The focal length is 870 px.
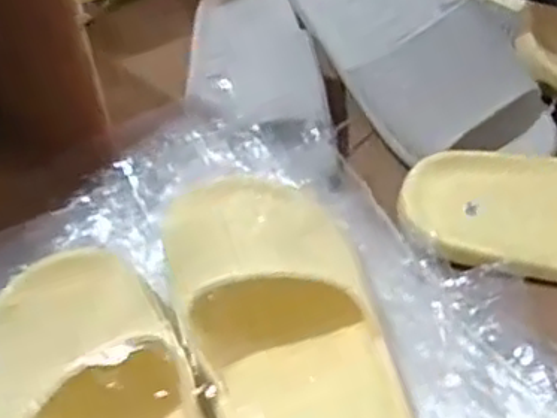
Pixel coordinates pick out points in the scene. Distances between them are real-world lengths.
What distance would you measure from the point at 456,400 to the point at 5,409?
0.226 metres

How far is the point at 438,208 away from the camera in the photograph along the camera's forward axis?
58.6 cm

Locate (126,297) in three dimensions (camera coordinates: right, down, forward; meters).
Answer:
(-0.079, 0.048, 0.481)

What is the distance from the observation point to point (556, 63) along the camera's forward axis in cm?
60.0

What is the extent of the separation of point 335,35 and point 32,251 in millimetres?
273

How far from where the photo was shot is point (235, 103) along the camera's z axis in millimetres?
618

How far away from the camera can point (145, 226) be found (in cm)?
55.9

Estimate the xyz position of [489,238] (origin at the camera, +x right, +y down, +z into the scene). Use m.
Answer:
(0.143, 0.020, 0.574)

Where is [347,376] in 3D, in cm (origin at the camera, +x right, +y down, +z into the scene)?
(3.6, 8.5, 43.6)

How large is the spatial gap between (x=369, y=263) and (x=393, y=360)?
0.084 m

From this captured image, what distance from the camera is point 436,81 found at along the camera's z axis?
62.7 centimetres

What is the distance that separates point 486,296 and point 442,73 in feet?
0.598

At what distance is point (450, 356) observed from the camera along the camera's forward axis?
18.78 inches

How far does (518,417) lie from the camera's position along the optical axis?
44.0 centimetres

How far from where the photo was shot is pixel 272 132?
60.6 cm

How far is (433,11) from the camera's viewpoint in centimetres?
64.5
